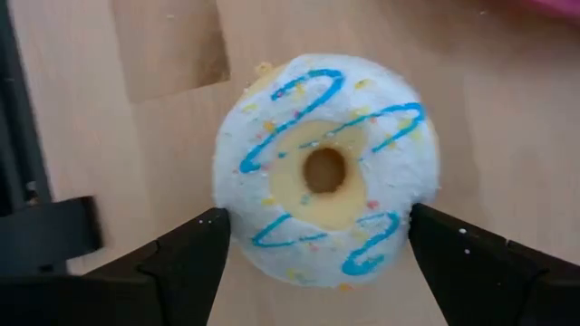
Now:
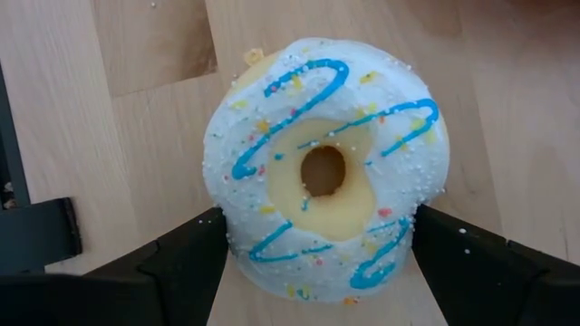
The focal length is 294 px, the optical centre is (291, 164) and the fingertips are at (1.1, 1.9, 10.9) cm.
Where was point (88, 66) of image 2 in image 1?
[110, 74]
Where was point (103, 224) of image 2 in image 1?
[121, 219]
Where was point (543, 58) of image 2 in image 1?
[526, 70]
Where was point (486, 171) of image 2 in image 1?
[474, 172]
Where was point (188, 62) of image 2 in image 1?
[202, 72]
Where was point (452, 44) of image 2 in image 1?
[444, 57]
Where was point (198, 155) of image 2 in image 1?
[212, 153]
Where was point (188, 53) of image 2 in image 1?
[202, 63]
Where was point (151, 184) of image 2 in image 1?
[168, 181]
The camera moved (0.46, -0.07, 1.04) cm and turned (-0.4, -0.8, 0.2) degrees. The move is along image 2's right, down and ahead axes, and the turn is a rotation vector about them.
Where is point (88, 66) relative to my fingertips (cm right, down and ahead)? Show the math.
Same point in image 1: (110, 74)
Lens distortion: small
Corrected for the turn = (110, 74) rotated by (0.4, 0.8, -0.2) degrees = (115, 73)
Parallax in x = 115 - 88 = 27 px
Pixels from centre = 115 - 291 = -176 px
Depth = (focal length * move right - pixels from centre * move ahead) / parallax = (294 * 0.46 - (-176) * 1.04) / 27 = (135.24 - (-183.04)) / 27 = 318.28 / 27 = 11.8 cm
Right of the camera = (x - centre x) * depth / focal length = (88 - 291) * 11.8 / 294 = -8.1 cm
Down from the camera = (y - centre y) * depth / focal length = (66 - 164) * 11.8 / 294 = -3.9 cm
From the fingertips = (right, down, depth) - fingertips = (-8.1, -3.9, 11.8) - (1.1, 1.9, 10.9) = (-9.2, -5.8, 0.9) cm
Between the fingers? no
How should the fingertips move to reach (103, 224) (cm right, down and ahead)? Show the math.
Same point in image 1: (121, 219)
Lens distortion: small
Corrected for the turn = (121, 219) rotated by (0.4, 0.8, -0.2) degrees = (127, 217)
Parallax in x = 127 - 103 = 24 px
Pixels from centre = 127 - 291 = -164 px
Depth = (focal length * move right - pixels from centre * move ahead) / parallax = (294 * 0.46 - (-164) * 1.04) / 24 = (135.24 - (-170.56)) / 24 = 305.8 / 24 = 12.7 cm
Right of the camera = (x - centre x) * depth / focal length = (103 - 291) * 12.7 / 294 = -8.1 cm
Down from the camera = (y - centre y) * depth / focal length = (224 - 164) * 12.7 / 294 = 2.6 cm
From the fingertips = (right, down, depth) - fingertips = (-8.1, 2.6, 12.7) - (1.1, 1.9, 10.9) = (-9.2, 0.7, 1.8) cm
Between the fingers? no
